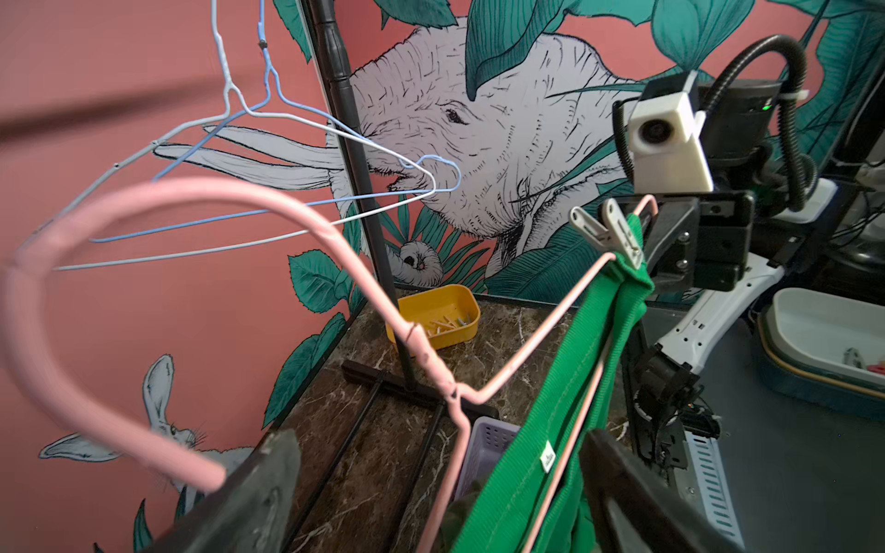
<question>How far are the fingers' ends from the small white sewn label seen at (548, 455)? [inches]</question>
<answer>3.3</answer>
